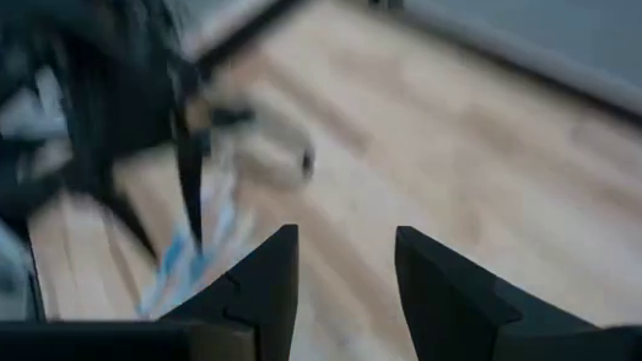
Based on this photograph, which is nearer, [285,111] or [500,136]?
[500,136]

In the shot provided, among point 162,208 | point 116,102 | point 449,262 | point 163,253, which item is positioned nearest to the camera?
point 449,262

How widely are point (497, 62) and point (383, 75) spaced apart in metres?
0.16

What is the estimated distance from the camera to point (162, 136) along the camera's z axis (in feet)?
0.89

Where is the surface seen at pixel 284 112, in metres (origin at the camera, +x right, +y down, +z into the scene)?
(-0.061, -0.112, 0.652)

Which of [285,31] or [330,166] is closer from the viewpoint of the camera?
[330,166]

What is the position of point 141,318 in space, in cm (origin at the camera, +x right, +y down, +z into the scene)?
(-23.7, 18.3, 52.1)

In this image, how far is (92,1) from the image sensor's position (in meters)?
0.21

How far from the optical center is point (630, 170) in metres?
0.43

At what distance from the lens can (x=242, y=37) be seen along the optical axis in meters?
0.79

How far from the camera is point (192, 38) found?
85.5 cm

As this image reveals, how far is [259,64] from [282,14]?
136mm

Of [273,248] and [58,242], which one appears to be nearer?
[273,248]

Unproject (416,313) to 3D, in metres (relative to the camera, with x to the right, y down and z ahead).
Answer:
(0.021, 0.030, 0.089)

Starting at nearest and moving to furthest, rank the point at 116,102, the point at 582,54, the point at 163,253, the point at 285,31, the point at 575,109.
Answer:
the point at 116,102 < the point at 575,109 < the point at 163,253 < the point at 285,31 < the point at 582,54

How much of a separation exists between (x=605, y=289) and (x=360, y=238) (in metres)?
0.25

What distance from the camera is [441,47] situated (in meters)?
0.62

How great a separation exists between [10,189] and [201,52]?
0.62m

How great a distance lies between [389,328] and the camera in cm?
42.3

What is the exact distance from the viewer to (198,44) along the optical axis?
83.0 cm

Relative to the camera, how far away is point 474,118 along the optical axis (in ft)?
1.74

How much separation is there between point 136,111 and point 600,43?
6.129ft

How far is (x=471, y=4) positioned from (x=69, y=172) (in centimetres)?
206.7
